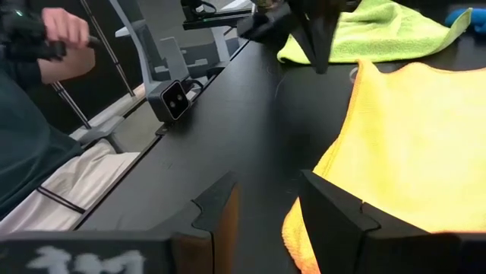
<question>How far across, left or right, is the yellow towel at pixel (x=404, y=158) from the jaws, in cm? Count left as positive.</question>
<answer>-13.1</answer>
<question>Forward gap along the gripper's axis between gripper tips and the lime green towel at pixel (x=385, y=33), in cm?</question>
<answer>33.1</answer>
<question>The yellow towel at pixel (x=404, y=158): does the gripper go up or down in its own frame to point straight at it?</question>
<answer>down</answer>
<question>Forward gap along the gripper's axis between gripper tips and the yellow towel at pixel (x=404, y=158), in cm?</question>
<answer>10.1</answer>
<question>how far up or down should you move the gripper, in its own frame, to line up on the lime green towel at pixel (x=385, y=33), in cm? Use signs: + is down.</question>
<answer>-7.5</answer>
